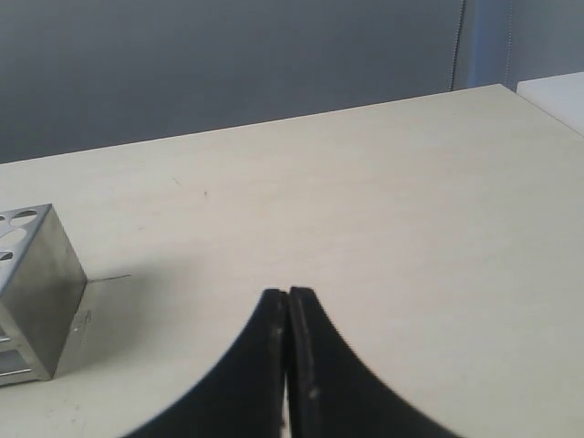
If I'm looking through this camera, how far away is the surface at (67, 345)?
approximately 0.357 m
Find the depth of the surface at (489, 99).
approximately 0.645 m
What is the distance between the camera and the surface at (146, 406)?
approximately 0.305 m
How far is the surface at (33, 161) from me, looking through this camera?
approximately 0.643 m
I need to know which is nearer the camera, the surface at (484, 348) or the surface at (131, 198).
the surface at (484, 348)
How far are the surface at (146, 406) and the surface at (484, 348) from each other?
approximately 0.233 m
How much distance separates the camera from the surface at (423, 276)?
approximately 0.374 m
